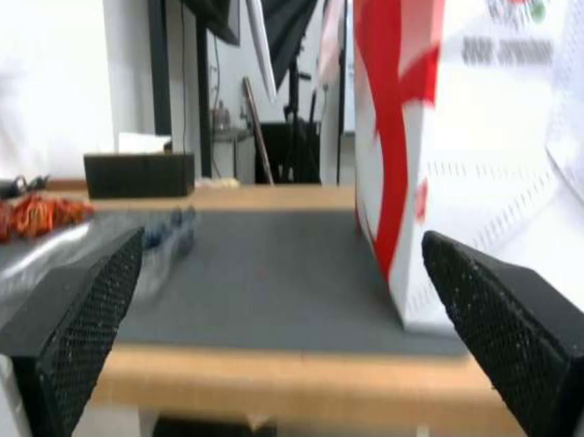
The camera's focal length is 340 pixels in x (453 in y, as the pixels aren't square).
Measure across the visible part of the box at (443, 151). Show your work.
Real size ≈ 16.9 cm
Edge pixels: (355, 153), (545, 150)
Apparent size = √((545 − 355)² + (153 − 150)²) = 190 px
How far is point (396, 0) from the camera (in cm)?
26.7
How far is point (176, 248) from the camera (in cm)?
40.8
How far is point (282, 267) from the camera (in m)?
0.389
